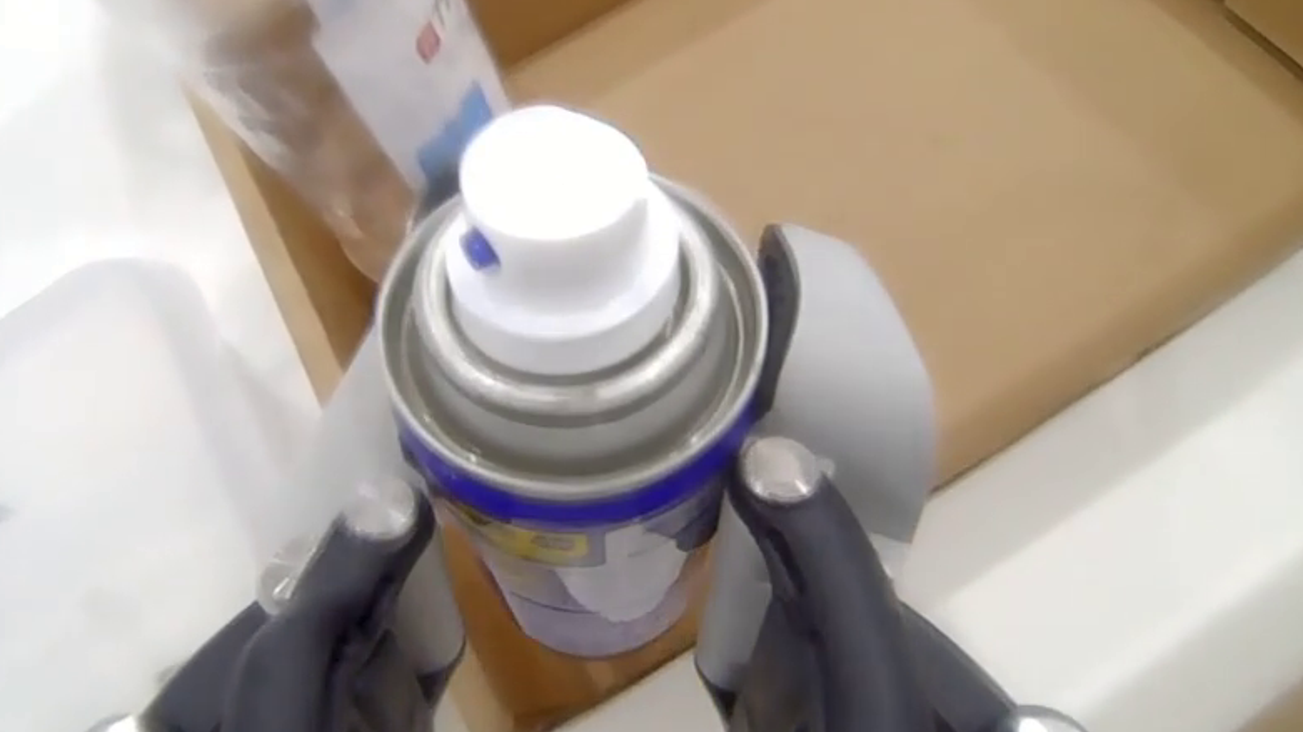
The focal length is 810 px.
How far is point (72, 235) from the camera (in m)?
0.30
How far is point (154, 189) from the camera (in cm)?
30.5
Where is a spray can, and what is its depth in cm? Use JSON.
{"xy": [571, 324], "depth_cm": 6.9}
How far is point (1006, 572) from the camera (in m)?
0.20
